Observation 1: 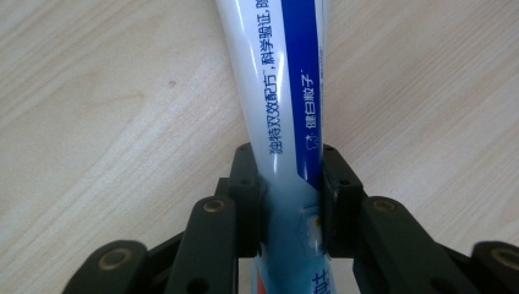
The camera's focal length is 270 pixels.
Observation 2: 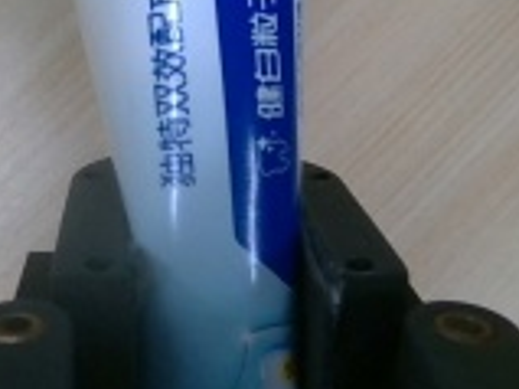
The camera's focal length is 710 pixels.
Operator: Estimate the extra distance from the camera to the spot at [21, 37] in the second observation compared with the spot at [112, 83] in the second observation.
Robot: Approx. 71 mm
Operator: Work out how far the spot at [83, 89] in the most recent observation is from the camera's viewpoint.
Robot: Approx. 156 mm
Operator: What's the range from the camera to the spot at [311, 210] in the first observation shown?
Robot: Approx. 83 mm
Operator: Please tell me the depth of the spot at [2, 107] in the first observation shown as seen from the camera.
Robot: Approx. 118 mm
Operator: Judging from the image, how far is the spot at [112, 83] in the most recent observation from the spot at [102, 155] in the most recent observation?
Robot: Approx. 76 mm
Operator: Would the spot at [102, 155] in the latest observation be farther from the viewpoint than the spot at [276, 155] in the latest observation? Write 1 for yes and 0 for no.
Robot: 1
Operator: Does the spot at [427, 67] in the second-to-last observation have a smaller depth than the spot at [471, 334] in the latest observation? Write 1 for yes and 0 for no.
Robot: 0
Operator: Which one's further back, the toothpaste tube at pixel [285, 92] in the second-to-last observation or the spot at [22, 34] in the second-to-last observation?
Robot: The spot at [22, 34] in the second-to-last observation
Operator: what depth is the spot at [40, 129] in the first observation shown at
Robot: Approx. 120 mm
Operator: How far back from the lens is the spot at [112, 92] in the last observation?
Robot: Approx. 82 mm
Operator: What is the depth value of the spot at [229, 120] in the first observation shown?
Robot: Approx. 127 mm
